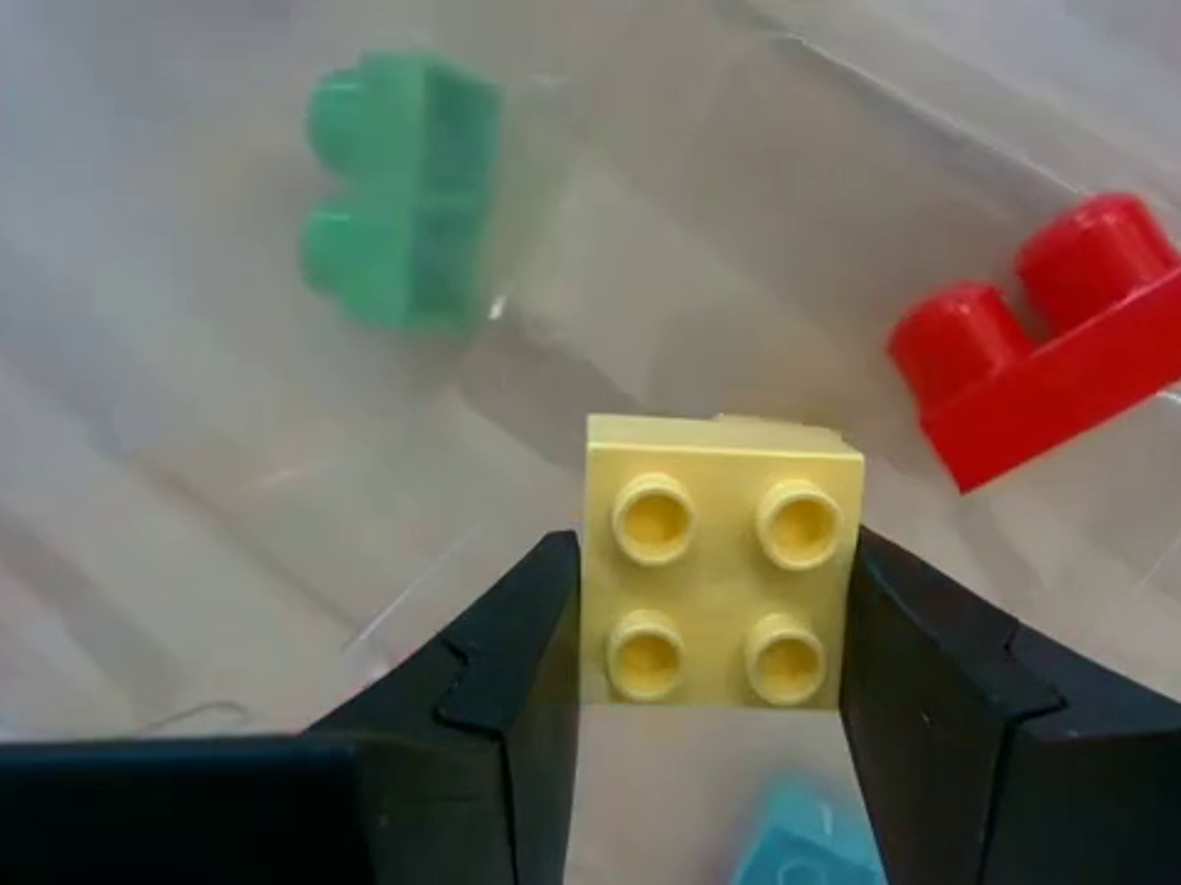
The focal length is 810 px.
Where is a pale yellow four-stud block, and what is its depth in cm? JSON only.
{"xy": [722, 591], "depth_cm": 9.2}
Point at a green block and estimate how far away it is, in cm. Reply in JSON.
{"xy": [404, 190], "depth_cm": 19.0}
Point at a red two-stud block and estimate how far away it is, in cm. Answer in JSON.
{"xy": [1069, 333], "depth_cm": 15.6}
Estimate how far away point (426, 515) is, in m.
0.240
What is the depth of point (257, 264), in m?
0.237
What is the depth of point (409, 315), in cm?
19.8
